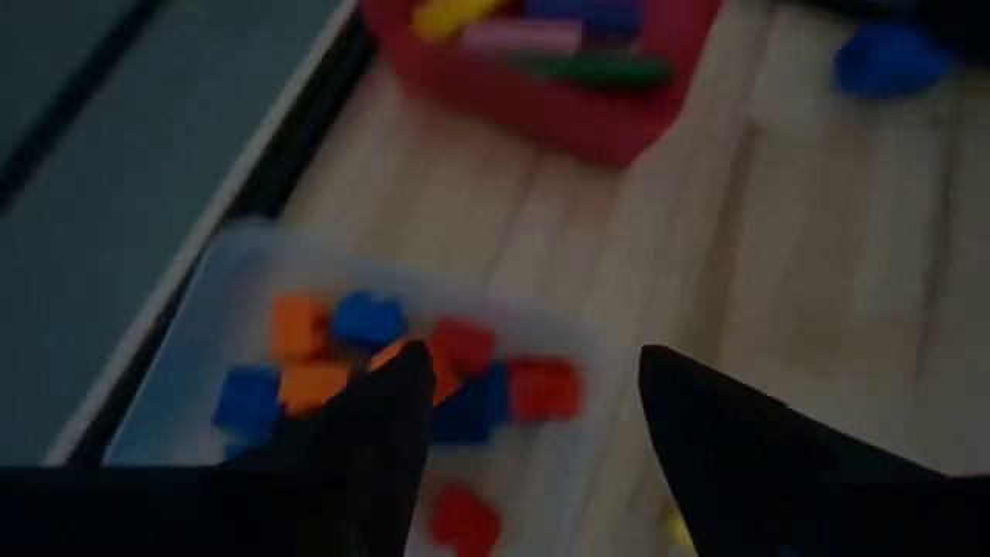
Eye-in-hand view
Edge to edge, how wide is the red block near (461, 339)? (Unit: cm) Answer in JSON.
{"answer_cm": 2.2}
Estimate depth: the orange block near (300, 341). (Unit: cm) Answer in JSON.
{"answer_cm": 24.3}
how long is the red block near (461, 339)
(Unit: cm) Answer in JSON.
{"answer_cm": 3.2}
